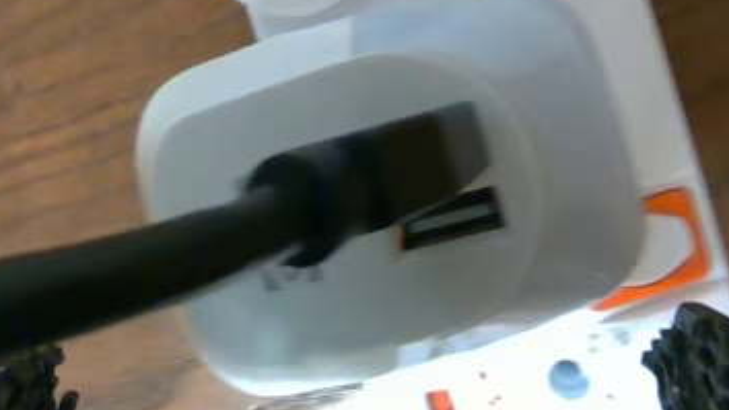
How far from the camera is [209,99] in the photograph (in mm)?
89

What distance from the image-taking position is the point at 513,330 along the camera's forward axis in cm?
8.9

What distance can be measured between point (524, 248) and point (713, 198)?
67 mm

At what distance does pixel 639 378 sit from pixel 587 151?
0.05 m

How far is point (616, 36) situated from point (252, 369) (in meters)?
0.08

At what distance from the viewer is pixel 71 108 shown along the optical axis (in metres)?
0.16

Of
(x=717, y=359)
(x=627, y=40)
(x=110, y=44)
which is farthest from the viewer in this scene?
(x=110, y=44)

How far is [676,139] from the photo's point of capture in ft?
0.36

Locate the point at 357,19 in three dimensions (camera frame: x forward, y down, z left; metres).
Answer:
(0.087, -0.025, 0.001)

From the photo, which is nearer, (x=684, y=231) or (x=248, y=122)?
(x=248, y=122)

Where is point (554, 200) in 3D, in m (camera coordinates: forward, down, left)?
(0.080, -0.001, -0.022)

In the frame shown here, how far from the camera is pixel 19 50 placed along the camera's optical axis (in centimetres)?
16.0

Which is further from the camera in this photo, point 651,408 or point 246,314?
point 651,408

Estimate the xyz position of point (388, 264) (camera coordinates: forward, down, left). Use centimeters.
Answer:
(8.5, 0.7, -0.3)

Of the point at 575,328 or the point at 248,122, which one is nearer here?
the point at 248,122

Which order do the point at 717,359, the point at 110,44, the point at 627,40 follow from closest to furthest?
the point at 717,359 < the point at 627,40 < the point at 110,44

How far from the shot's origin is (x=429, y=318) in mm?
85

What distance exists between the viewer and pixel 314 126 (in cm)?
8.4

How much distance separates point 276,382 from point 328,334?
0.041 ft

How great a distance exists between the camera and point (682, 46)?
125 millimetres

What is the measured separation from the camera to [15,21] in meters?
0.16
